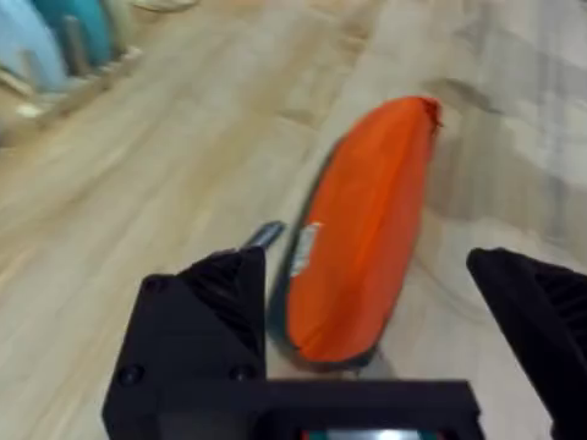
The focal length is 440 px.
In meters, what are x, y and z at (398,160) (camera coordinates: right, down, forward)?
(0.067, -0.038, 0.293)

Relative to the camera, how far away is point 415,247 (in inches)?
14.90

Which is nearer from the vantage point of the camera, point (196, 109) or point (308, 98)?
point (196, 109)

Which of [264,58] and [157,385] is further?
[264,58]

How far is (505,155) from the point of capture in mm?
478

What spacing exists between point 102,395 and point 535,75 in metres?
0.607

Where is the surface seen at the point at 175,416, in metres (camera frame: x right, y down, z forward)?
(-0.024, 0.040, 0.090)

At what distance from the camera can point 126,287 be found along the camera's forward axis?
297mm

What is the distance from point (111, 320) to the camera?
0.926ft

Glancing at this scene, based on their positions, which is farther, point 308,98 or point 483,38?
point 483,38

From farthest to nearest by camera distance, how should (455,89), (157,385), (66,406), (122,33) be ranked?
(455,89) > (122,33) > (66,406) > (157,385)

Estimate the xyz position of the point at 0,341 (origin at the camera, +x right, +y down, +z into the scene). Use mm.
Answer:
(-177, 74, 258)

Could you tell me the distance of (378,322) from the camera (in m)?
0.274

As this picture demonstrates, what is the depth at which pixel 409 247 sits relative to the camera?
0.298m

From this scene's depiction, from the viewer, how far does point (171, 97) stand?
1.352 feet

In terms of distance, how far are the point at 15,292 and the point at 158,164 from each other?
0.473 ft

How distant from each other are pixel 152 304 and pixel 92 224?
8.85 inches

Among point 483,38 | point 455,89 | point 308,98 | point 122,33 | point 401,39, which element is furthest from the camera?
point 483,38

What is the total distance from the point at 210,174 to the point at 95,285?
5.13 inches

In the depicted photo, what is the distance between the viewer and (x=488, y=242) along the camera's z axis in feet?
1.320

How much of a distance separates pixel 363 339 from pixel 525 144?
34.7 centimetres

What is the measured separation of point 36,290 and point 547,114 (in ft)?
1.833

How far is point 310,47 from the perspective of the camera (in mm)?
509
